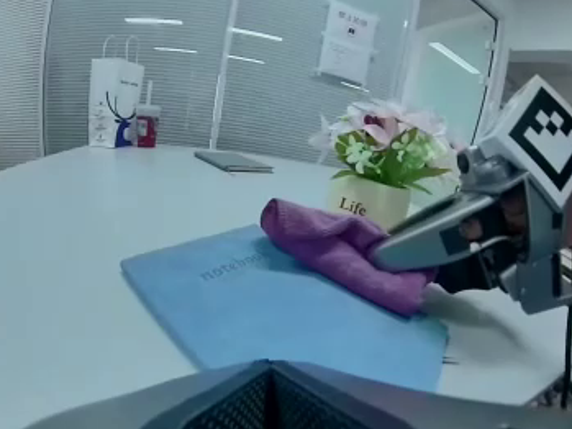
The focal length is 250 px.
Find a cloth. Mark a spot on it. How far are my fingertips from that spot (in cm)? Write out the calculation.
Where the fingertips would meet: pixel (284, 349), depth: about 11.0 cm
Cloth: pixel (331, 244), depth: about 19.7 cm
Forward = object depth - fingertip depth = 19.7 - 11.0 = 8.7 cm
Right of the fingertips: about 4.4 cm
Down from the fingertips: about -4.6 cm
Distance = sqrt(forward^2 + right^2 + down^2) = sqrt(8.7^2 + 4.4^2 + (-4.6)^2) = 10.8 cm
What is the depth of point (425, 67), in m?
1.483
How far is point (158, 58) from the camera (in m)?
1.139
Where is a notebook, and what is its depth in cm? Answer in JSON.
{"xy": [233, 300], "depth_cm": 16.5}
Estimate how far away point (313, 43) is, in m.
1.219
